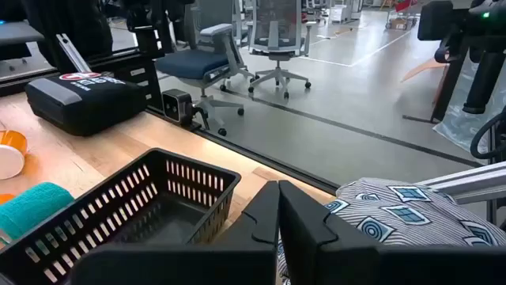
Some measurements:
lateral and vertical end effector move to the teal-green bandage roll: left by 21 centimetres, down by 7 centimetres
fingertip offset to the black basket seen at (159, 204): left by 11 centimetres, down by 10 centimetres, forward by 14 centimetres
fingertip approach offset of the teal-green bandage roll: 9 centimetres
